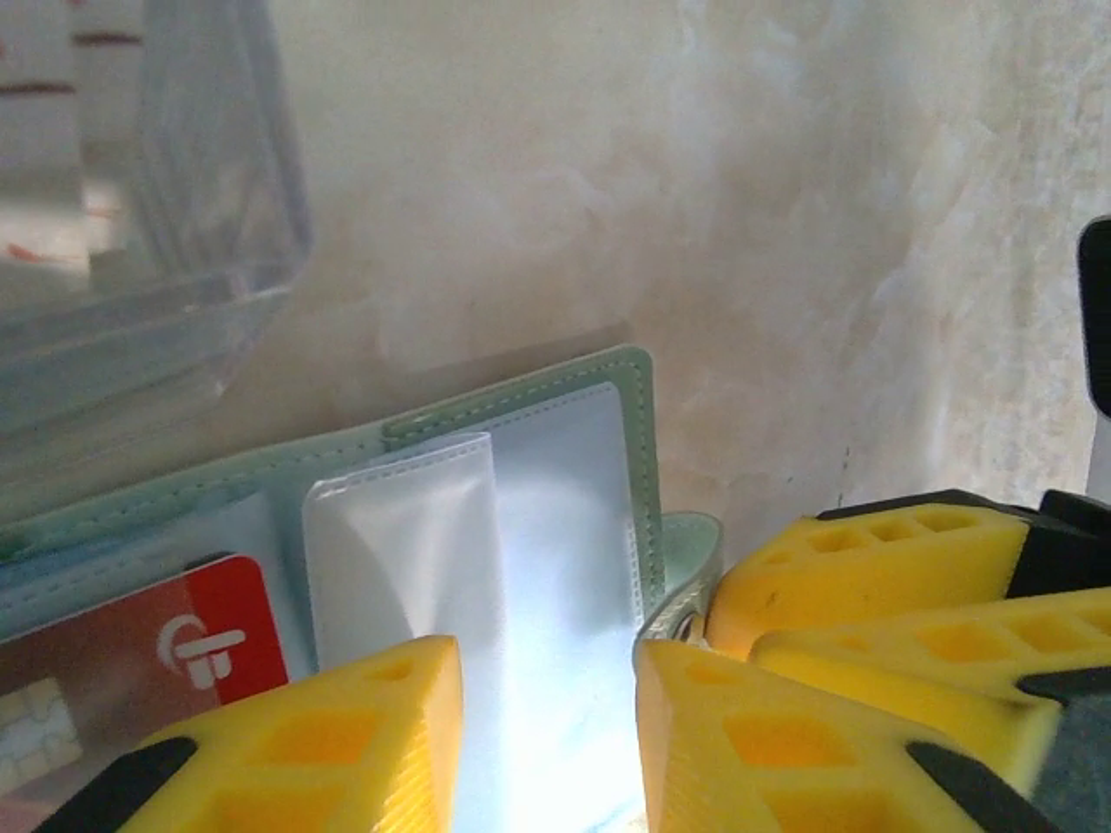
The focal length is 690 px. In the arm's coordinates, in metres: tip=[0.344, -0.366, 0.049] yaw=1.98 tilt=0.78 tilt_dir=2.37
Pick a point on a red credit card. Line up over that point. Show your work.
Red credit card: pixel (94, 681)
Where the gripper would land: (472, 625)
Gap right in the image ≈ -0.050 m
Gap up in the image ≈ 0.008 m (as if seen from straight overhead; perspective puts the point's pixel below the landing spot)
Image right, in the arm's axes = (cos(yaw), sin(yaw)) = (cos(1.98), sin(1.98)) = (-0.398, 0.917)
Image up, in the arm's axes = (-sin(yaw), cos(yaw)) = (-0.917, -0.398)
Move = gap right × image right + gap up × image up = -0.050 × (-0.398, 0.917) + 0.008 × (-0.917, -0.398) = (0.013, -0.049) m
Target = tip + move = (0.344, -0.366) + (0.013, -0.049) = (0.357, -0.415) m
Length of the move = √(0.013² + (-0.049)²) = 0.051 m
Lined up before moving (within 0.02 m)? 0.051 ≥ 0.02, so no
